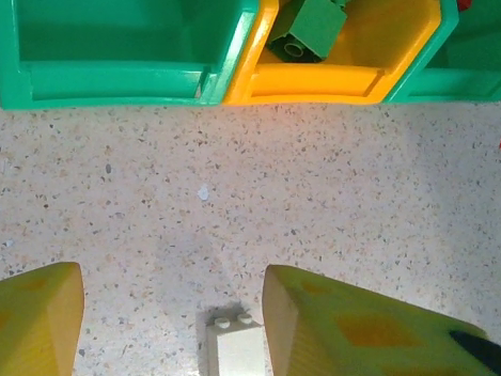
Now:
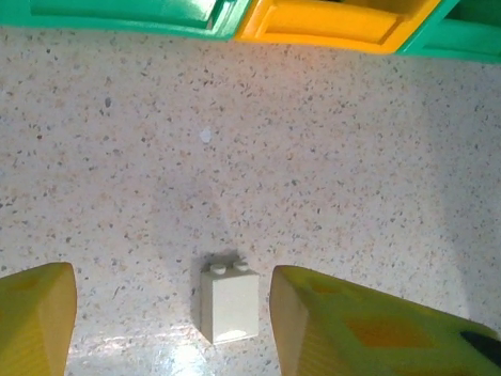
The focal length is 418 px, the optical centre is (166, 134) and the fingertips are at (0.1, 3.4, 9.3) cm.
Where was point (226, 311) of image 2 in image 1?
[233, 365]
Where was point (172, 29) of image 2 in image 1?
[163, 100]
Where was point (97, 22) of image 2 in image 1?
[93, 101]
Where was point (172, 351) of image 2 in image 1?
out of view
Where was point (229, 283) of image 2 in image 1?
[233, 336]
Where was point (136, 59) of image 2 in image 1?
[133, 126]
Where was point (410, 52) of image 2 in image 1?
[397, 100]
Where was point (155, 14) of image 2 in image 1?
[146, 89]
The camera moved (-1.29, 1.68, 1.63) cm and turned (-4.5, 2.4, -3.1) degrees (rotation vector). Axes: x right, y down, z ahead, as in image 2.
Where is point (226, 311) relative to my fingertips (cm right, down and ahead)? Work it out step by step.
Match in image 1: (233, 365)
Lens distortion: small
Corrected for the turn = (233, 365) rotated by (4.5, -2.4, 3.1) degrees = (202, 325)
Disparity in x = 202 - 226 = -24 px
Pixels from centre = 202 - 166 = 36 px
Depth = (focal length * move right - pixels from centre * move ahead) / disparity = (418 * (-1.29) - 36 * 1.63) / (-24) = (-539.22 - 58.68) / (-24) = -597.9 / (-24) = 24.9 cm
Right of the camera = (x - centre x) * depth / focal length = (226 - 166) * 24.9 / 418 = 3.6 cm
Down from the camera = (y - centre y) * depth / focal length = (311 - 134) * 24.9 / 418 = 10.5 cm
Offset = (right, down, depth) - fingertips = (3.6, 10.5, 24.9) - (0.1, 3.4, 9.3) = (3.5, 7.1, 15.6) cm
Is that point where the fingertips would close? no
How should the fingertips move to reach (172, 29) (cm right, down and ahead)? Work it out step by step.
Match in image 1: (163, 100)
Lens distortion: small
Corrected for the turn = (163, 100) rotated by (4.5, -2.4, 3.1) degrees = (148, 66)
Disparity in y = 66 - 29 = 37 px
Pixels from centre = 66 - 134 = -68 px
Depth = (focal length * move down - pixels from centre * move ahead) / disparity = (418 * 1.68 - (-68) * 1.63) / 37 = (702.24 - (-110.84)) / 37 = 813.08 / 37 = 22.0 cm
Right of the camera = (x - centre x) * depth / focal length = (172 - 166) * 22.0 / 418 = 0.3 cm
Down from the camera = (y - centre y) * depth / focal length = (29 - 134) * 22.0 / 418 = -5.5 cm
Offset = (right, down, depth) - fingertips = (0.3, -5.5, 22.0) - (0.1, 3.4, 9.3) = (0.2, -8.9, 12.7) cm
Is that point where the fingertips would close? no
